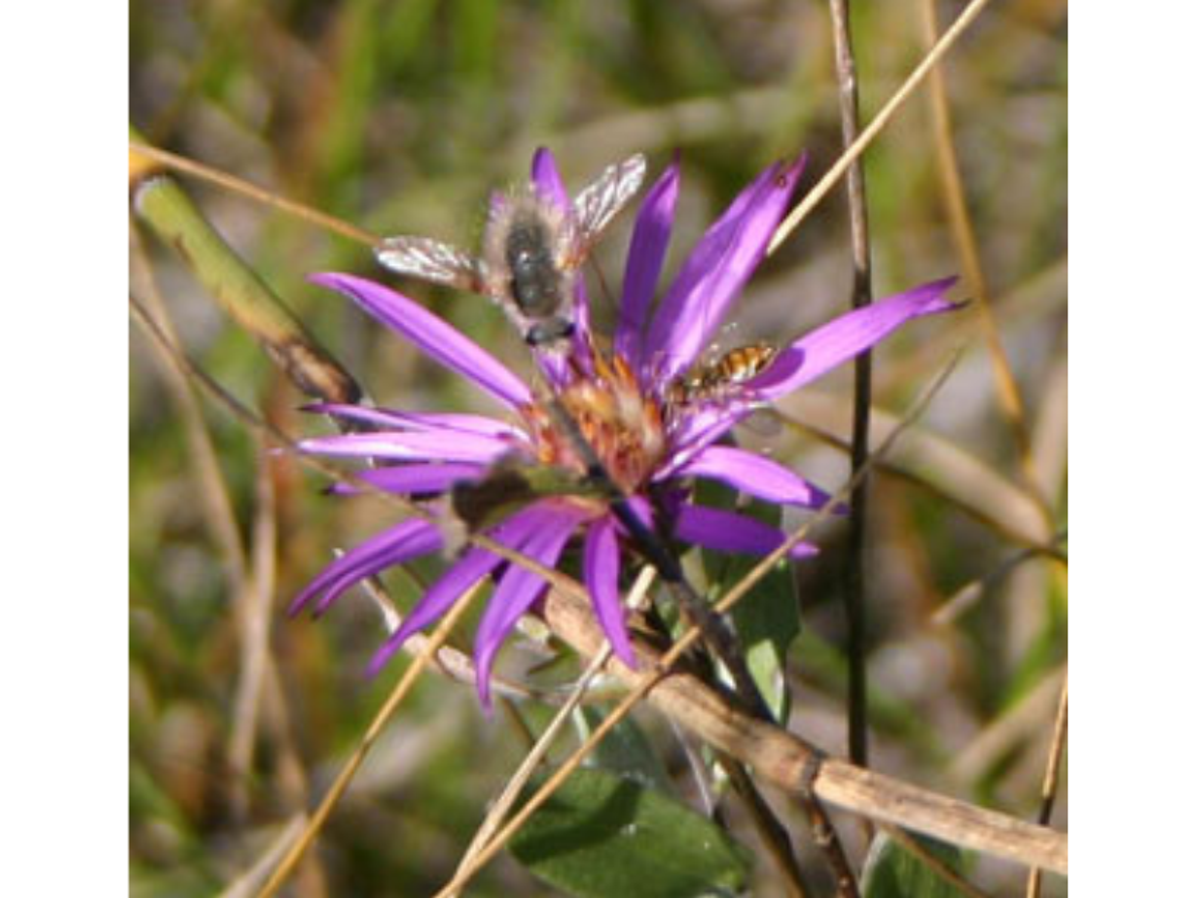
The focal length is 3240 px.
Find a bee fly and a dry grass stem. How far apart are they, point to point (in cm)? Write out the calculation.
Bee fly: at (526, 251), depth ≈ 17.1 cm
Dry grass stem: at (366, 745), depth ≈ 18.7 cm
Offset in the image plane ≈ 2.9 cm
Depth offset = 18.7 - 17.1 = 1.6 cm
Straight-line distance = √(offset in the image plane² + depth offset²) = √(2.9² + 1.6²) = 3.3 cm
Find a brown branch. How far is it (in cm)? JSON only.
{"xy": [799, 759], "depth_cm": 17.5}
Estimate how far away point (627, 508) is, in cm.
16.9
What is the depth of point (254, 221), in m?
0.280
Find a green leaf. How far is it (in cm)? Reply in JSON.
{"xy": [761, 603], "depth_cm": 18.6}
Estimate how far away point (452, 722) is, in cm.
27.8
